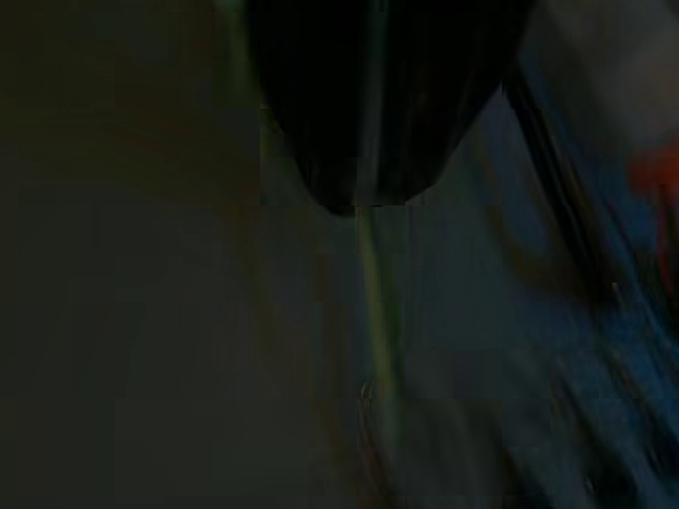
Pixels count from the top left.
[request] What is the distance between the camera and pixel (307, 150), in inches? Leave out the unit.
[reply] 3.2
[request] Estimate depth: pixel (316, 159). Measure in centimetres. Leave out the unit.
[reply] 8.2
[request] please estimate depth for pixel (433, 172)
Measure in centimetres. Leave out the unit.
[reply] 9.0
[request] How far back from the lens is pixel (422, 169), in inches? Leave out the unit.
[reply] 3.3
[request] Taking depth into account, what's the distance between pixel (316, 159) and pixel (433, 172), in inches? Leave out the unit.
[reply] 0.7
